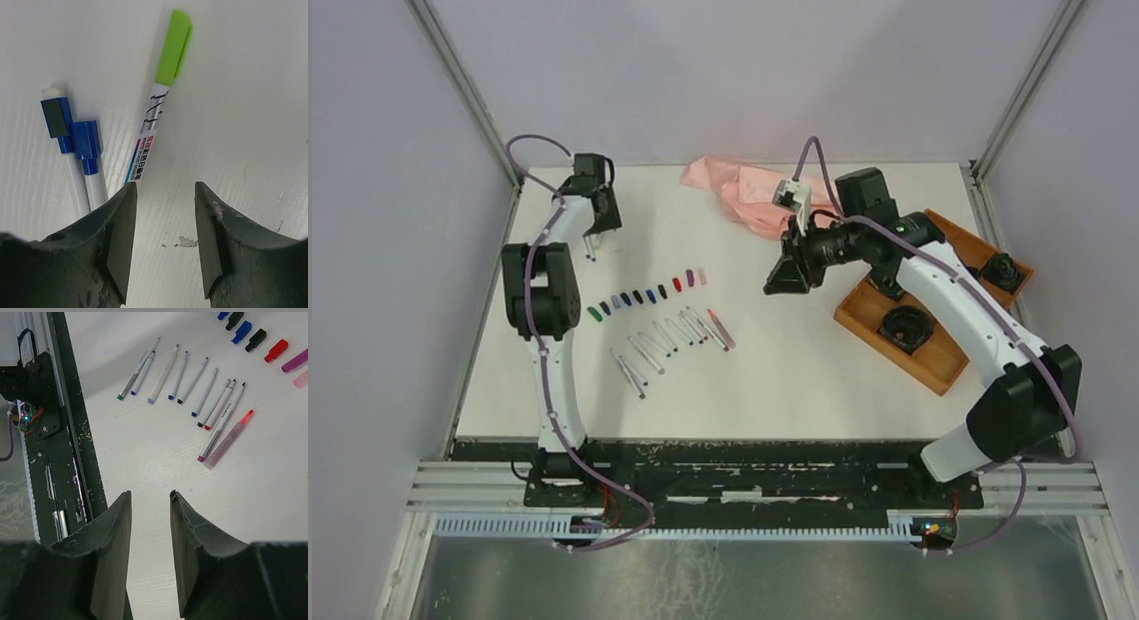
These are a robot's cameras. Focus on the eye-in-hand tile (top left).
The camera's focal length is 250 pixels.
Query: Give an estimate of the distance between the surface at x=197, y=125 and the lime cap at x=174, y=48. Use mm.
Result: Around 48 millimeters
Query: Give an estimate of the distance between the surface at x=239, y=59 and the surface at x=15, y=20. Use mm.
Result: Around 136 millimeters
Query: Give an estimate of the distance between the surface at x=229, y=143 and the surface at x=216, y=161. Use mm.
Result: Around 14 millimeters
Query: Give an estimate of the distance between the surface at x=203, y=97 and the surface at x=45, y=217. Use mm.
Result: Around 135 millimeters
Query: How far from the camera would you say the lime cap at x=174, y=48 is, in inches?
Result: Around 5.6 inches
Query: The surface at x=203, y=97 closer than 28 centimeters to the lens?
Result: Yes
